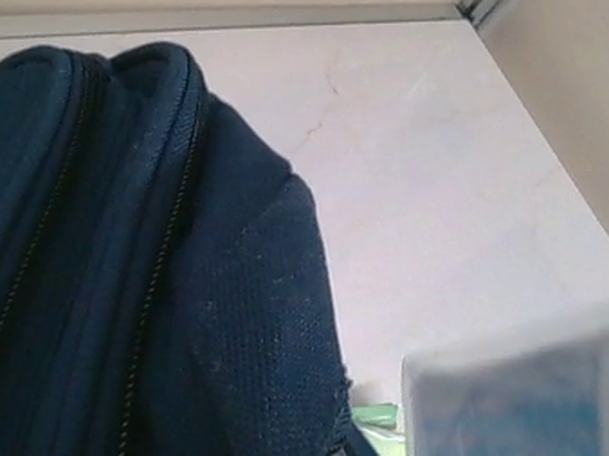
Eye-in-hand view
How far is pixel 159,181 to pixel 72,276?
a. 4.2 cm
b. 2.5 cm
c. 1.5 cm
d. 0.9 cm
b. 2.5 cm
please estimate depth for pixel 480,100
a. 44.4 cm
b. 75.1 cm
b. 75.1 cm
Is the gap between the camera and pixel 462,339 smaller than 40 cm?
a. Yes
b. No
b. No
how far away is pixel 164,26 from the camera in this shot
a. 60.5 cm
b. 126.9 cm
a. 60.5 cm
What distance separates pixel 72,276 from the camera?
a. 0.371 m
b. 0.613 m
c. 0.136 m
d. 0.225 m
c. 0.136 m
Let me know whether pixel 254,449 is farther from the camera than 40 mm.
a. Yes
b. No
a. Yes
